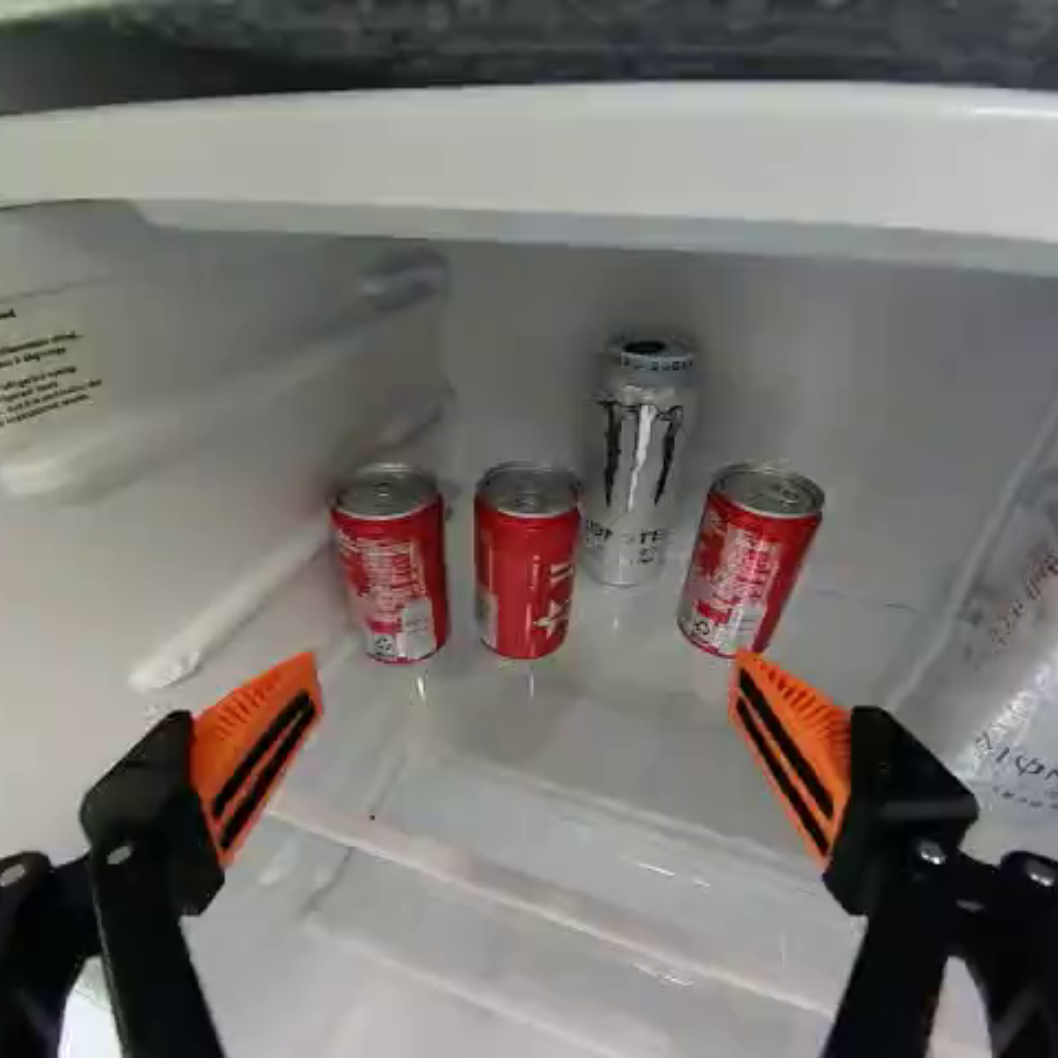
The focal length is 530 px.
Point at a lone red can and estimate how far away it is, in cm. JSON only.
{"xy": [748, 567], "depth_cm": 27.4}
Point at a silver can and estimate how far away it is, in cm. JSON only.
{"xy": [635, 463], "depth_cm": 30.8}
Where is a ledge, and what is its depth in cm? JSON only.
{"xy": [523, 164], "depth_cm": 8.2}
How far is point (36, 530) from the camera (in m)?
0.15
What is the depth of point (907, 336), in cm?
29.3
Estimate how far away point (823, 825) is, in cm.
12.5
